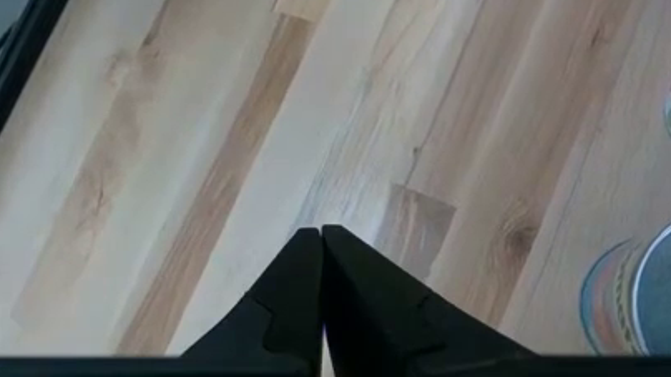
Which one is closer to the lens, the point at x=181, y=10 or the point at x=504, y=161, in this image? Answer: The point at x=504, y=161.
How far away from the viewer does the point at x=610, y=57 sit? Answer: 32.4 centimetres.
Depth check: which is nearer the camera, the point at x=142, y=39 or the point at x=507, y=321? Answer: The point at x=507, y=321.
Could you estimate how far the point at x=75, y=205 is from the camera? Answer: 39.0 centimetres.
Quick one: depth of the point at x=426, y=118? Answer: 34.2 centimetres.
